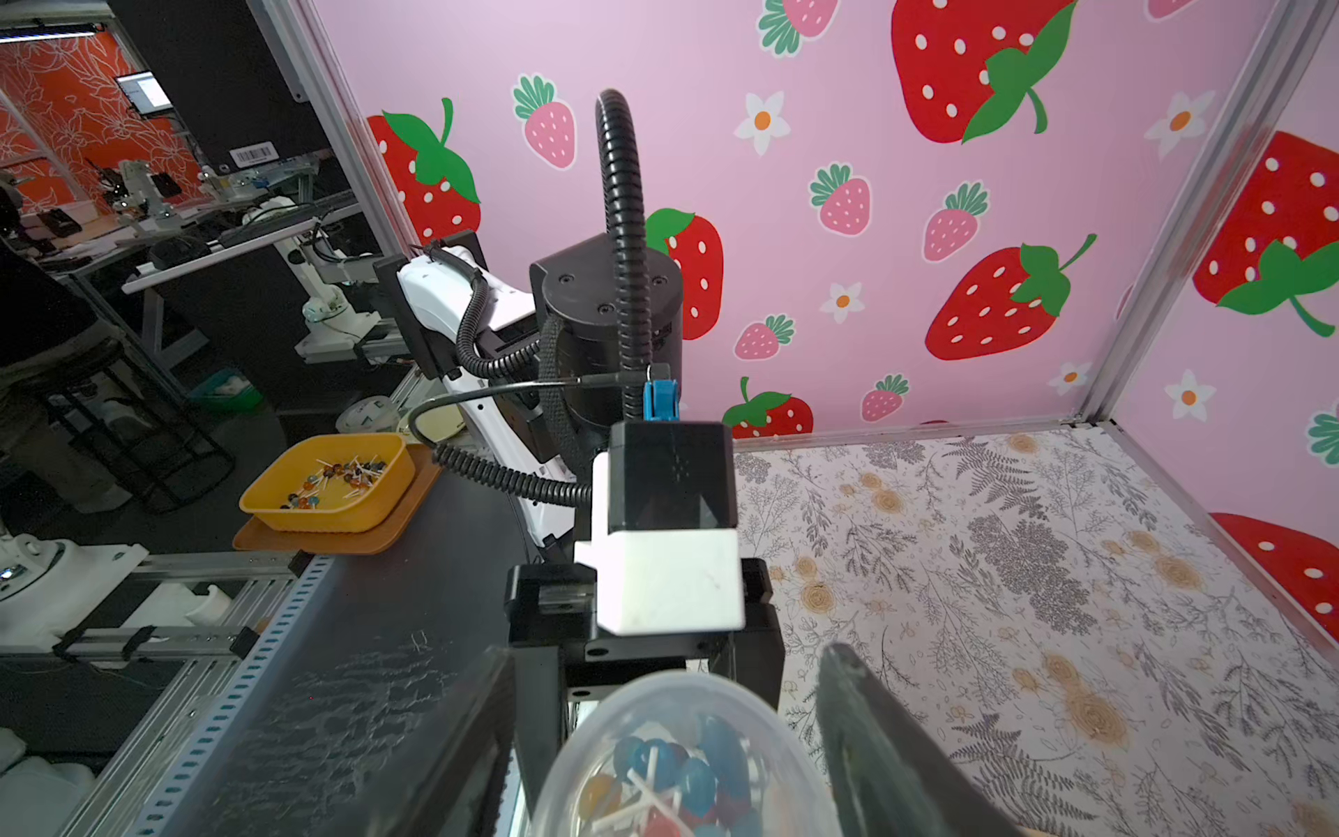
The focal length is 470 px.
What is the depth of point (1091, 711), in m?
0.456
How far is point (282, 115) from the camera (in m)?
0.646
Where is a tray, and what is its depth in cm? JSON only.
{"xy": [253, 538], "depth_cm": 75.7}
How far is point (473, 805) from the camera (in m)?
0.079
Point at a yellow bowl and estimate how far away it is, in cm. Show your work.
Location: (341, 513)
Edge pixels: (250, 485), (411, 481)
Size in pixels = √((411 - 250)² + (485 - 481)²) = 161 px
Physical size ≈ 25.9 cm
Distance = focal length × physical size / size in pixels = 470 × 25.9 / 161 = 75.6 cm
